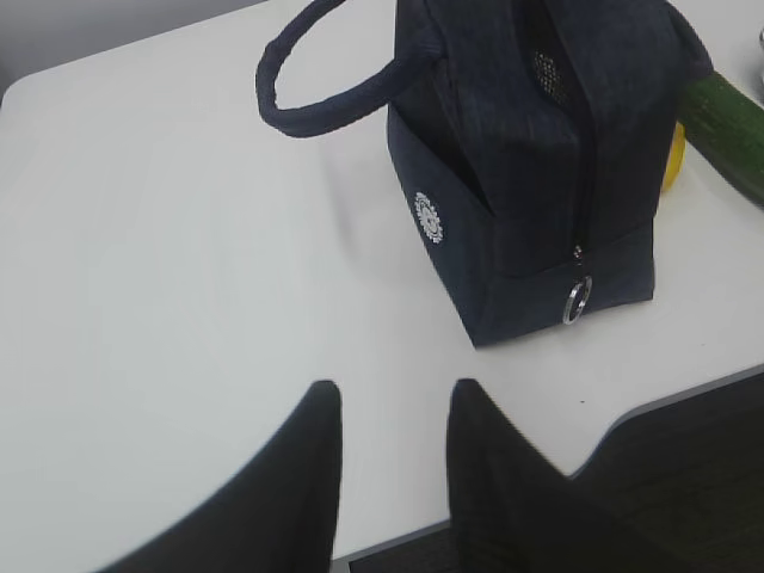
The cucumber @ x=728, y=131 right of the gripper?
yes
How far is it, along the gripper's heading, from the fingertips to the cucumber @ x=728, y=131?
approx. 32.6 centimeters
How far the fingers are from the bag @ x=537, y=179?
approx. 18.7 centimeters
